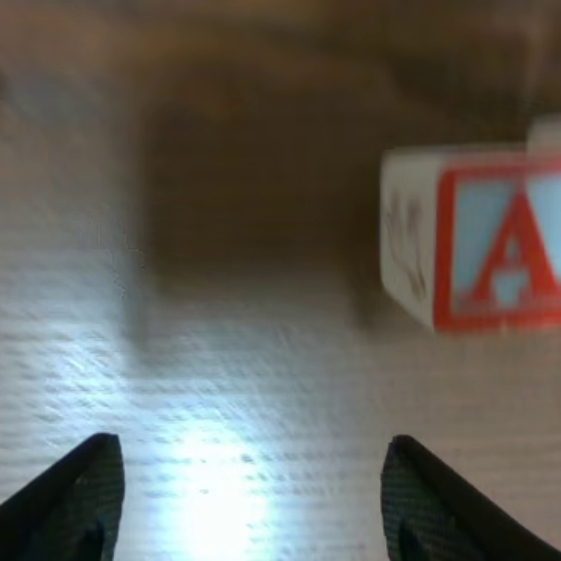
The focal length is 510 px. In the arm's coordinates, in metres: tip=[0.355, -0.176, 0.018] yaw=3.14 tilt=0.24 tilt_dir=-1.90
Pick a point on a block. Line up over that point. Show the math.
Block: at (491, 228)
Where the gripper would land: (236, 396)
Offset right in the picture: about 0.039 m
Offset up in the picture: about 0.044 m
Picture right, in the arm's axes = (cos(yaw), sin(yaw)) = (cos(3.14), sin(3.14)) = (-1.000, 0.002)
Picture up, in the arm's axes = (-sin(yaw), cos(yaw)) = (-0.002, -1.000)
Move = offset right * picture right + offset up * picture up = 0.039 * (-1.000, 0.002) + 0.044 * (-0.002, -1.000) = (-0.039, -0.044) m
Goal = tip + move = (0.355, -0.176) + (-0.039, -0.044) = (0.316, -0.220) m
Length of the move = sqrt((-0.039)^2 + (-0.044)^2) = 0.059 m
Already lined up (within 0.02 m)? 0.059 >= 0.02, so no
